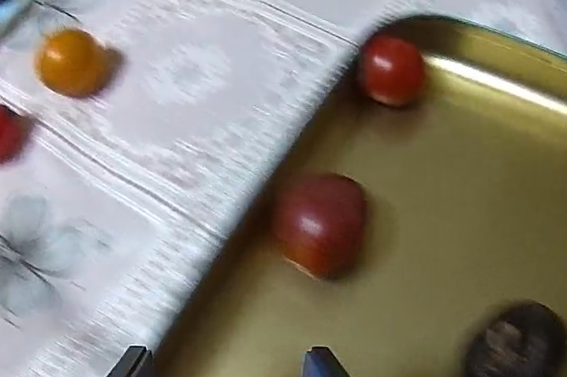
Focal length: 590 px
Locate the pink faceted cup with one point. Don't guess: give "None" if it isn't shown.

None

